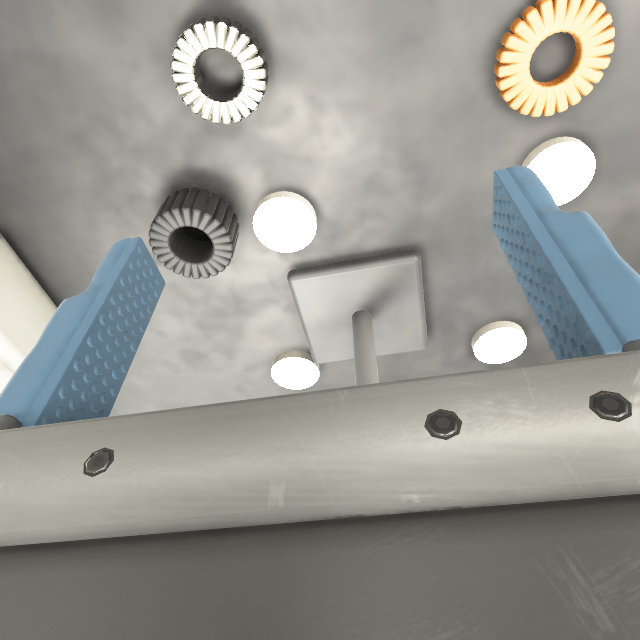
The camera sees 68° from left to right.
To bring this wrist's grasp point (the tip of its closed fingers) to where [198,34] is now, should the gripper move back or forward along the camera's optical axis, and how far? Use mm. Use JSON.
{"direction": "forward", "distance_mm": 91}

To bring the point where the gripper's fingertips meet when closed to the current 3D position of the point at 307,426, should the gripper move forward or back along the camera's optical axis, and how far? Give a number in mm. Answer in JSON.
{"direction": "back", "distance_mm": 85}

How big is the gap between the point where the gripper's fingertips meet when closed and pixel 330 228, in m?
0.188

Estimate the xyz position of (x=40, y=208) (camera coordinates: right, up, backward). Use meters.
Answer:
(-0.195, 0.078, -0.329)

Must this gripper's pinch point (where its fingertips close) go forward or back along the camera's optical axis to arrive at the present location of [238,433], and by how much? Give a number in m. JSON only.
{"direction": "back", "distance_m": 0.083}

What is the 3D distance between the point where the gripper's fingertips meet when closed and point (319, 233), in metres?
0.190

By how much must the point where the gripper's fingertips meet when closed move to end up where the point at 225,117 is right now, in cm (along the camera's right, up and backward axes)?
(-5.2, 8.8, -11.8)

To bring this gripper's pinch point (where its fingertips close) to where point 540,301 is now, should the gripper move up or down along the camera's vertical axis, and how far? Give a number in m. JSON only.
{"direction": "down", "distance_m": 0.024}

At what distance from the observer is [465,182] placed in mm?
312

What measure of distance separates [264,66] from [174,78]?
0.162 feet

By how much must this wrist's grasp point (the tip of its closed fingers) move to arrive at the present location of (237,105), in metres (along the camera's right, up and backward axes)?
(-0.045, 0.093, -0.114)

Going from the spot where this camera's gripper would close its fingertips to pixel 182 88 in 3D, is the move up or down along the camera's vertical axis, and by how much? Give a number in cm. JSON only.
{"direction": "up", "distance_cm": 9.9}

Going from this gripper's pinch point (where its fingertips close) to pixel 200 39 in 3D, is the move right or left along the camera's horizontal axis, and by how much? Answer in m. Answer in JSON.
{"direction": "left", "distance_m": 0.060}

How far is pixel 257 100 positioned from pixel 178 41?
0.158ft

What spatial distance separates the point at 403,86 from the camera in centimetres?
27.3

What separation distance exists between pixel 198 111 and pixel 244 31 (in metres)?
0.049

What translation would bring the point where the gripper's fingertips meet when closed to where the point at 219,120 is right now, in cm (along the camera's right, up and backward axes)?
(-5.6, 8.7, -12.0)

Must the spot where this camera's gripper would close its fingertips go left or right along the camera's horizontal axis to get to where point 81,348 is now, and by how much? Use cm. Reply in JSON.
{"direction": "left", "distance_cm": 5.7}

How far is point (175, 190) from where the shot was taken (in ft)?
1.044

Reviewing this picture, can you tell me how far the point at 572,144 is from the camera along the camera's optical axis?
0.939ft
